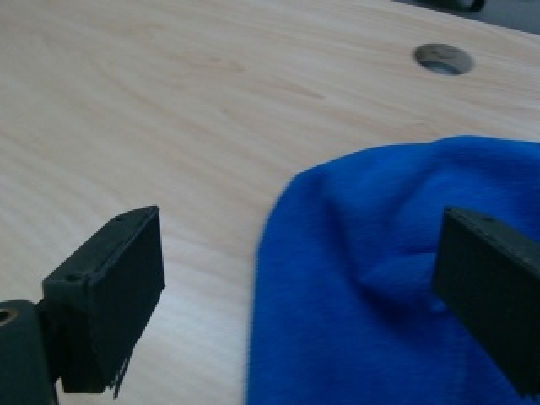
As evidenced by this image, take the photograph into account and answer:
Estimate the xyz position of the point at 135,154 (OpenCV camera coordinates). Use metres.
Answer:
(-0.088, -0.031, 0.239)

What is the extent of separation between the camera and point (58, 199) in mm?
215

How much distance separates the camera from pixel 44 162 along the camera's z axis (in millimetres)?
234

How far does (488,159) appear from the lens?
0.606ft

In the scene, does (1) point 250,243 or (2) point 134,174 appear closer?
(1) point 250,243

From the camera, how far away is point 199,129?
25.3 cm

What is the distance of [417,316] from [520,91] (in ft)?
0.73

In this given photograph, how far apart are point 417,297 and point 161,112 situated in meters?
0.21

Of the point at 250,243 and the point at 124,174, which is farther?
the point at 124,174

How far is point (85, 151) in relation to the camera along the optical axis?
0.24 metres

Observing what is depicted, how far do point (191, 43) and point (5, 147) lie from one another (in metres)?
0.17

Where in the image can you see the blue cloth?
(436, 253)

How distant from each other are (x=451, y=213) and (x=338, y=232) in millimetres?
97

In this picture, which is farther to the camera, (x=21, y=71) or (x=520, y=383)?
(x=21, y=71)

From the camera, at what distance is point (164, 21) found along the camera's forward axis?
1.148 ft

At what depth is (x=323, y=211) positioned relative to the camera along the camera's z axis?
192 mm

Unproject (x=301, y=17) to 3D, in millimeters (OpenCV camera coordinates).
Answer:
(30, -179, 354)

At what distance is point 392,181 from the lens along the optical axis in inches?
7.26
